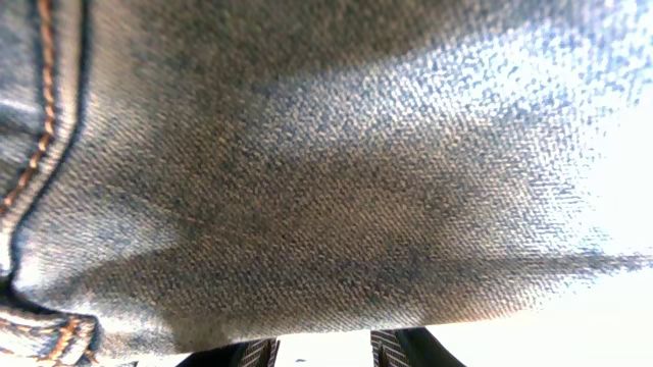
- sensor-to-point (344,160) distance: 0.065 meters
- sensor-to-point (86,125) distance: 0.061 meters
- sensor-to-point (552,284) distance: 0.073 meters
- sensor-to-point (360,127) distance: 0.063 meters
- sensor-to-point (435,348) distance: 0.060 meters
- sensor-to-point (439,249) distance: 0.073 meters
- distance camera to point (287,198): 0.068 meters
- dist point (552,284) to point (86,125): 0.101 meters
